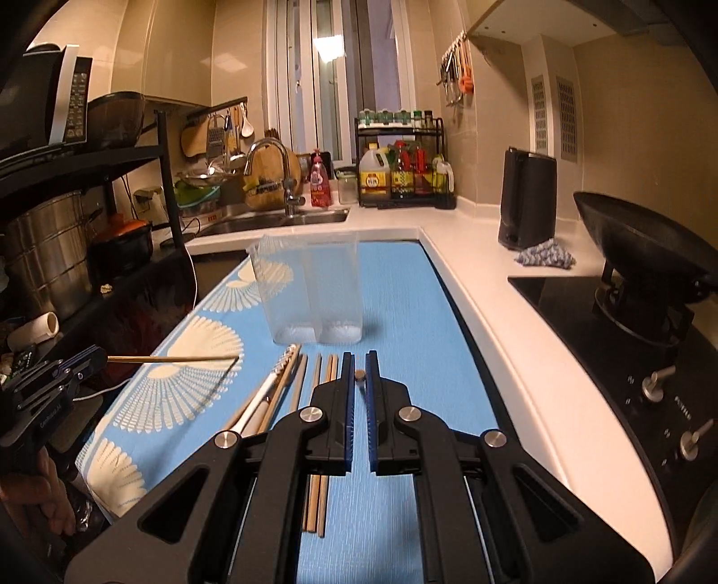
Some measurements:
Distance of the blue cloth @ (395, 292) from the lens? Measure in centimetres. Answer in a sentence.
Looking through the camera, the blue cloth @ (395, 292) is about 54.1 centimetres away.
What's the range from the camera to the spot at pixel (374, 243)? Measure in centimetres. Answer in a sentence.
The spot at pixel (374, 243) has a depth from the camera of 82.3 centimetres.
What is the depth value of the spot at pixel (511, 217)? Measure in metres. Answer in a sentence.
Along the camera's viewing axis, the spot at pixel (511, 217) is 0.543 metres out.
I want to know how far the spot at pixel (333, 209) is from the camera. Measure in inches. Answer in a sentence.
Looking through the camera, the spot at pixel (333, 209) is about 48.7 inches away.
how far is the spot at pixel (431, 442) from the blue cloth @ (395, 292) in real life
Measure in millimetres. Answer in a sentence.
The estimated distance from the spot at pixel (431, 442) to the blue cloth @ (395, 292) is 480 millimetres.
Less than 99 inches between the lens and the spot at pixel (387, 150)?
Yes
